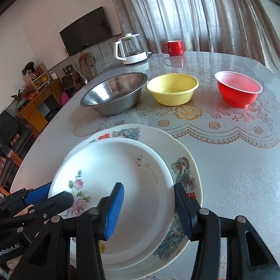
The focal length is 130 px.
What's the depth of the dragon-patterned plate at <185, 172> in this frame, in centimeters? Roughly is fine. About 13 centimeters.
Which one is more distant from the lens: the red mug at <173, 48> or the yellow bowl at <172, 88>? The red mug.
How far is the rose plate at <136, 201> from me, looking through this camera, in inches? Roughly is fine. About 5 inches from the camera.
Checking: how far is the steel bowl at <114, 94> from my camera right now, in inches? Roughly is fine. Around 14 inches.
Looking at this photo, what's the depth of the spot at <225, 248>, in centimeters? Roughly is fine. It's 8 centimeters away.
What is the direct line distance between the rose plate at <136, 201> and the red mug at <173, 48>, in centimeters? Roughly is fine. Somewhere around 73 centimeters.
